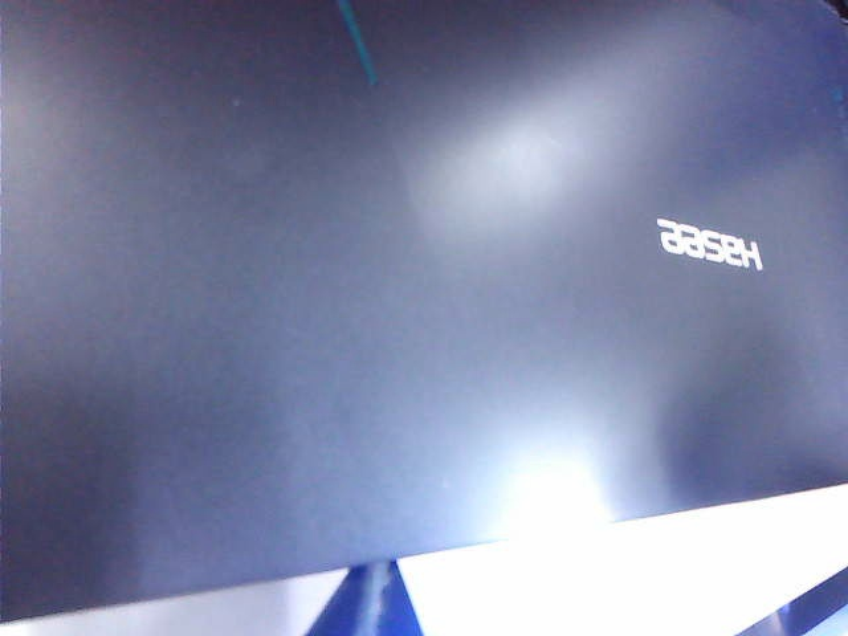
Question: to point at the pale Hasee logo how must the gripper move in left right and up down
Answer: 0.076 meters right; 0.018 meters up

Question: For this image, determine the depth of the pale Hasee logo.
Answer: around 0.167 meters

